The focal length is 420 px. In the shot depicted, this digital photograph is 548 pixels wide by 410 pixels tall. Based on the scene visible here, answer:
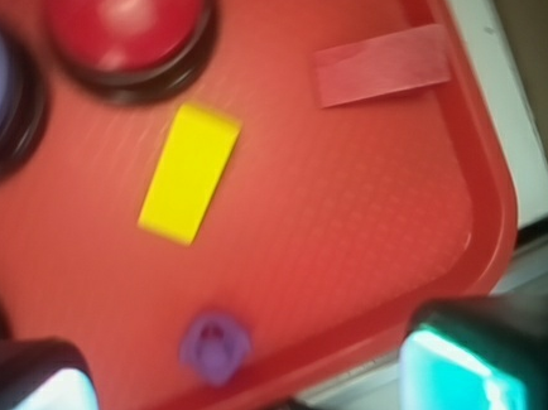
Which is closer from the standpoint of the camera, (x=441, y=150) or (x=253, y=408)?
(x=253, y=408)

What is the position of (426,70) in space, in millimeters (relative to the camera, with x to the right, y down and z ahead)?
(77, -69, 213)

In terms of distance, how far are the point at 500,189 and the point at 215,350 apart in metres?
0.17

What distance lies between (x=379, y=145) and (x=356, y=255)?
62 mm

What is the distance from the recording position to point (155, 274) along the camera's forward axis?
0.700ft

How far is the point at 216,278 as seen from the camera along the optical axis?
0.717ft

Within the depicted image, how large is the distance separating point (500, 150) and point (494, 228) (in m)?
0.04

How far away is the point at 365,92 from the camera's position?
21.9cm

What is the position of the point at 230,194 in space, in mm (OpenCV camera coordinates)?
(-23, -5, 220)

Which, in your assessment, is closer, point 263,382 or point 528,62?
point 263,382

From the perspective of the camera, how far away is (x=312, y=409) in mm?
214

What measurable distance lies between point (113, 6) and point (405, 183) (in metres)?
0.17

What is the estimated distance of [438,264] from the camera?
9.40 inches

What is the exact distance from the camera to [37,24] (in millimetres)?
204

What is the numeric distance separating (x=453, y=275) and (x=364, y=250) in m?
0.05

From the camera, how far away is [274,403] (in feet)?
0.69

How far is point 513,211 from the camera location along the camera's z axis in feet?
0.74

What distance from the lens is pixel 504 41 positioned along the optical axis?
0.830 ft

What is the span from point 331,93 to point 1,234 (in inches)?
7.28

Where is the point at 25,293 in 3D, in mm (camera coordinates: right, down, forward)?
(-127, 45, 202)
